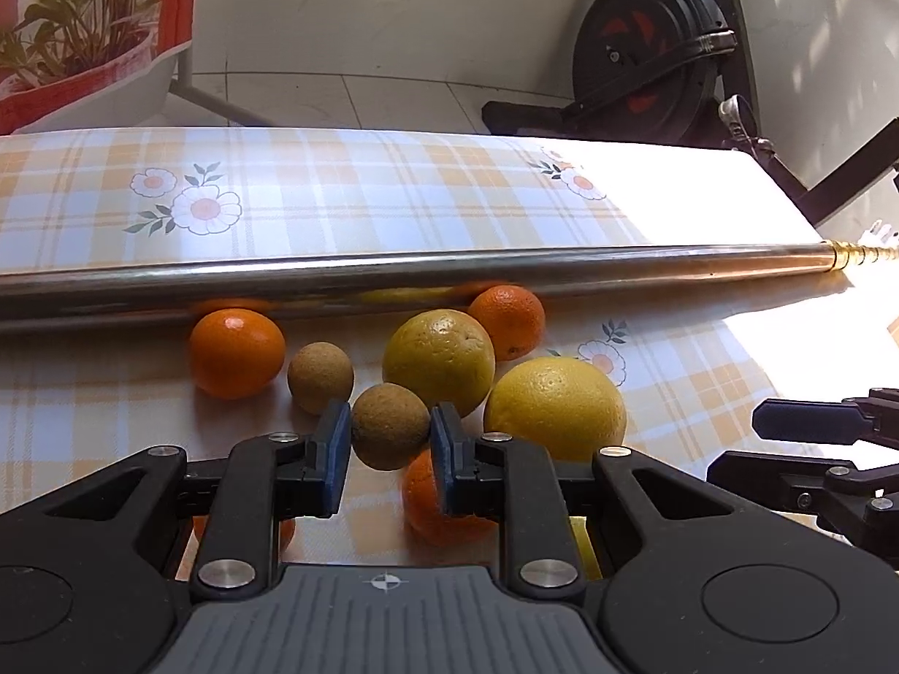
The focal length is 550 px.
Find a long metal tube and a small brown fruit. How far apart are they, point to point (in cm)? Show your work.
Long metal tube: pixel (435, 279), depth ≈ 25.2 cm
Small brown fruit: pixel (391, 420), depth ≈ 14.5 cm
Gap in the image plane ≈ 4.5 cm
Depth gap = 25.2 - 14.5 = 10.7 cm
Total distance = √(gap in the image plane² + depth gap²) = √(4.5² + 10.7²) = 11.6 cm
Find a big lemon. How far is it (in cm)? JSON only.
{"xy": [561, 404], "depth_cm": 19.2}
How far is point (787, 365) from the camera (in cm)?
30.8
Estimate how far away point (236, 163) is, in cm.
31.6
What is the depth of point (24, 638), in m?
0.041
